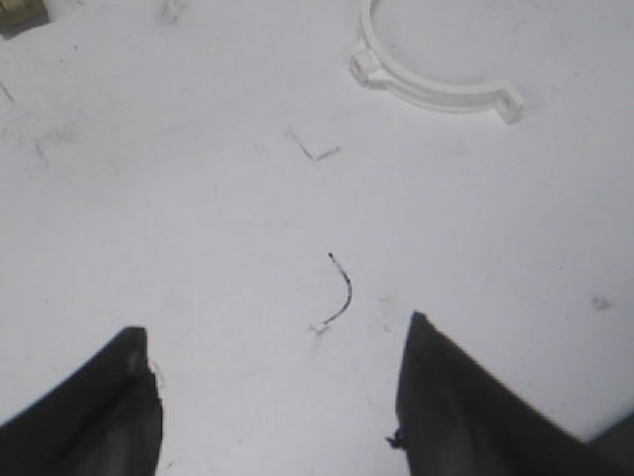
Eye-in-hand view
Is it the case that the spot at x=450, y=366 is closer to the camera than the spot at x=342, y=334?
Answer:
Yes.
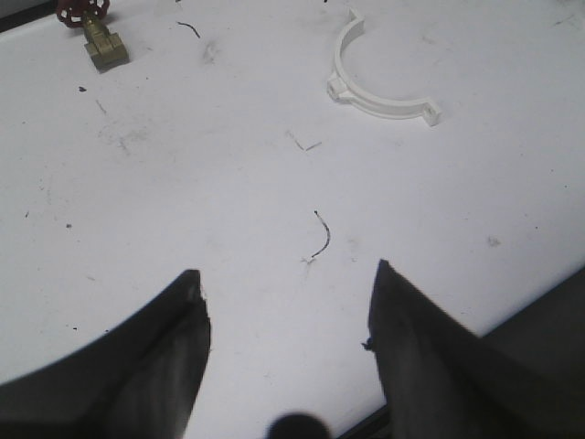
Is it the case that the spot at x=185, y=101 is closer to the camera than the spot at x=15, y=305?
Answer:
No.
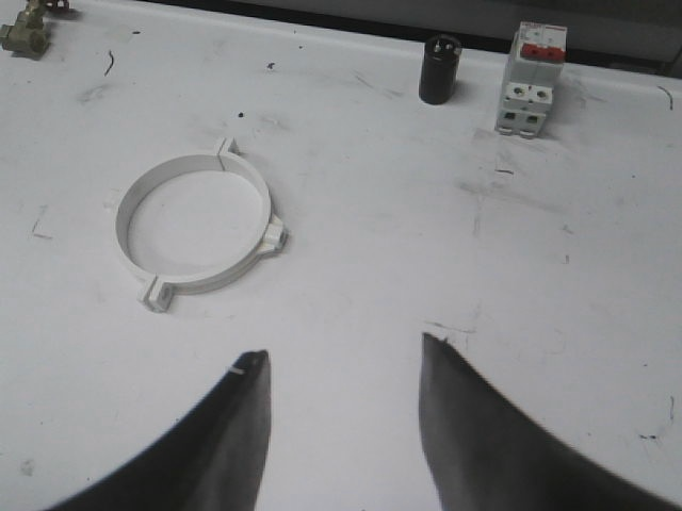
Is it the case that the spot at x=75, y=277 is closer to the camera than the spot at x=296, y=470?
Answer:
No.
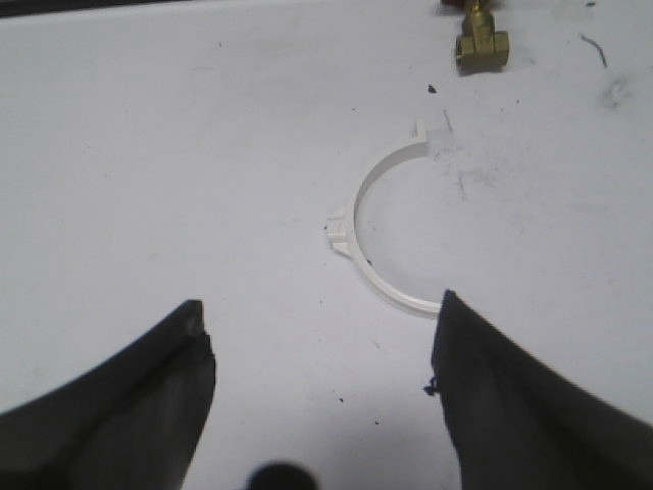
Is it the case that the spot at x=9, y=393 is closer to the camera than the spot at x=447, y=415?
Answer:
No.
